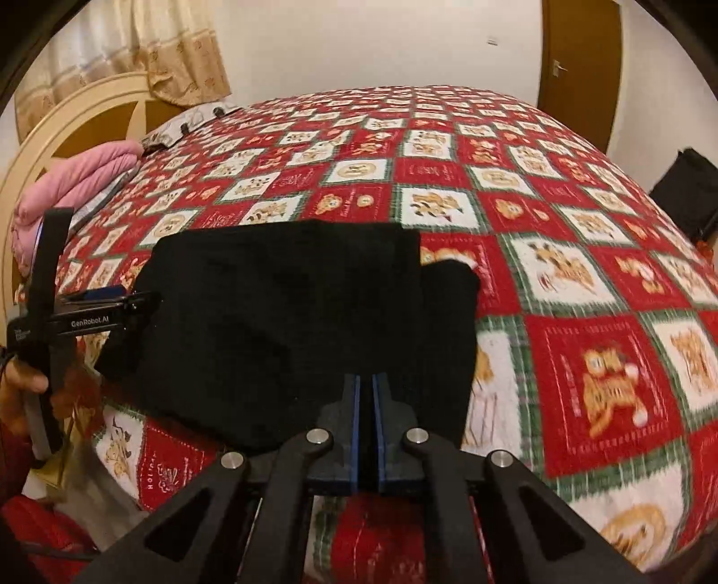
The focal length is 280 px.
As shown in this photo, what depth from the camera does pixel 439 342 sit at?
0.477ft

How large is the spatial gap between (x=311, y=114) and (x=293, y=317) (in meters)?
0.728

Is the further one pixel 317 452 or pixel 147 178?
pixel 147 178

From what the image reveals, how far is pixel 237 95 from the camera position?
1.411m

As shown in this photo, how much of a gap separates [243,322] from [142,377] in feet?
0.309

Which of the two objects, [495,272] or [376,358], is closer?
[376,358]

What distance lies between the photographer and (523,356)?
0.450 feet

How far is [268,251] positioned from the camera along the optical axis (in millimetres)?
190

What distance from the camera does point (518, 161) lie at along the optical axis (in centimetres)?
33.5

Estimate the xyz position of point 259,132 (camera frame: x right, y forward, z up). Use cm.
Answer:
(-26.1, 56.0, 44.5)

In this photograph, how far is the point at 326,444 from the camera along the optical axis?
0.074 metres

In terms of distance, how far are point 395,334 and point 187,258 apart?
0.608ft

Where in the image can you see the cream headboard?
(58, 116)

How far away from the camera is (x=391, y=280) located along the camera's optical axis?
0.172 m

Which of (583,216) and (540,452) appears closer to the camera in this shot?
(540,452)

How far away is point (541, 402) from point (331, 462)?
11.5 cm

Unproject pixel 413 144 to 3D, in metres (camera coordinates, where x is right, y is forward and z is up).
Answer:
(0.080, 0.369, 0.254)

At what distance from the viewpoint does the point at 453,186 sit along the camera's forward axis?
27.0cm
